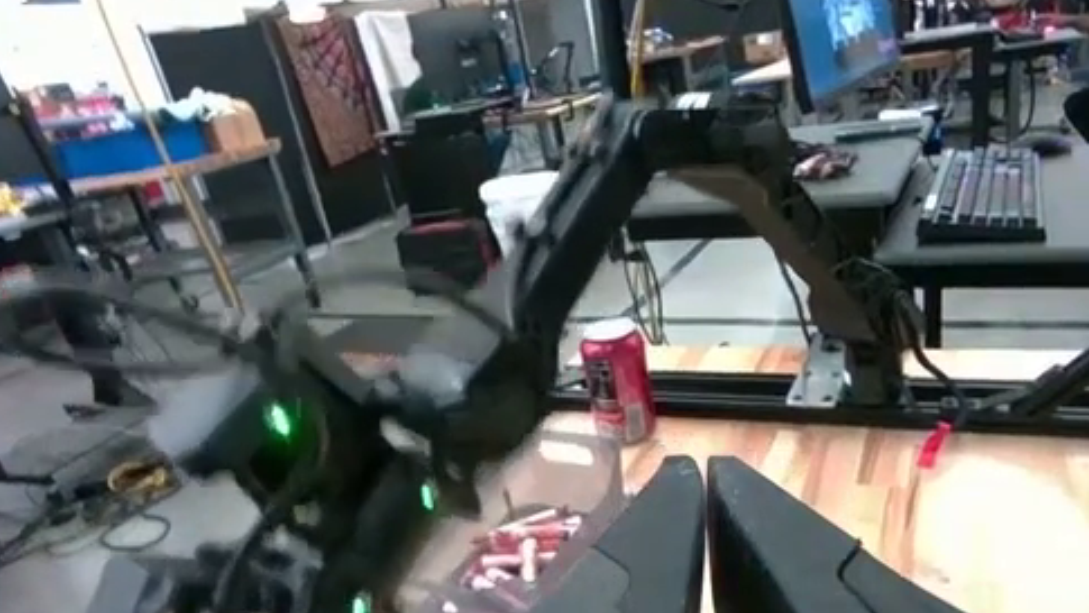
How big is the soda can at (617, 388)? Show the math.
True size ≈ 12.6 cm
Opposite edges: (608, 320), (624, 440)
Size in pixels = √((624 − 608)² + (440 − 320)²) = 121 px
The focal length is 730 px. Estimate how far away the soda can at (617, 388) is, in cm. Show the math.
Distance from the camera = focal length × true size ÷ size in pixels = 730 × 12.6 ÷ 121 = 76.0 cm
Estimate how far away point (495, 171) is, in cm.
451.1
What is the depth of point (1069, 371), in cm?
63.3
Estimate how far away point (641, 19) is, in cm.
111.0
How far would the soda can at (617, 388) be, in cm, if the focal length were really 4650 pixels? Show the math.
Distance from the camera = focal length × true size ÷ size in pixels = 4650 × 12.6 ÷ 121 = 484.2 cm
